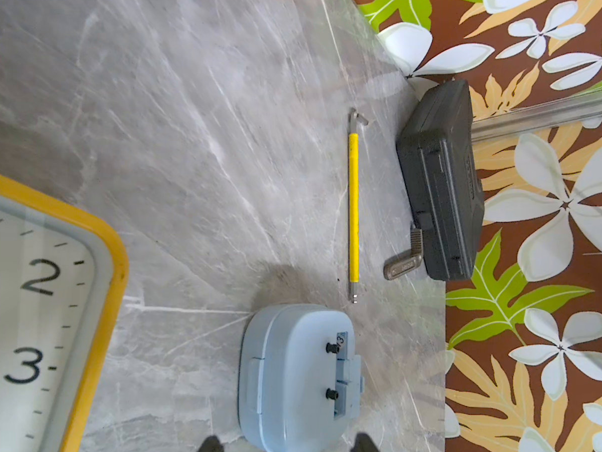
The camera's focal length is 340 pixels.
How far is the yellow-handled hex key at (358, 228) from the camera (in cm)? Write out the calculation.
True span ≈ 18.7 cm
Edges: (358, 113), (358, 300)
Apparent span = 300 - 113 = 187 px
Depth = focal length * true span / apparent span = 340 * 18.7 / 187 = 34.0 cm
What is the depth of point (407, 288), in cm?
47.6
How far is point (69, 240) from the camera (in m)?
0.117
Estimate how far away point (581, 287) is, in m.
0.571
